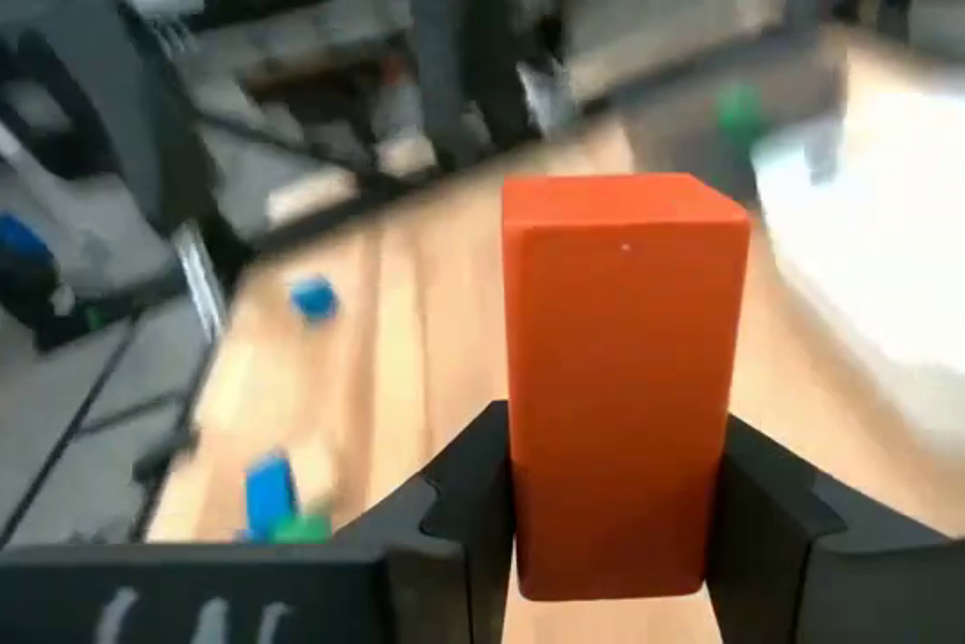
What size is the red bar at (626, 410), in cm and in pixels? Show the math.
Physical size ≈ 6.3 cm
Opposite edges: (626, 176), (626, 598)
Apparent size = 598 - 176 = 422 px
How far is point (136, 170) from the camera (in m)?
0.14
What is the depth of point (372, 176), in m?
0.64
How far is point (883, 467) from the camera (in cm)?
27.8
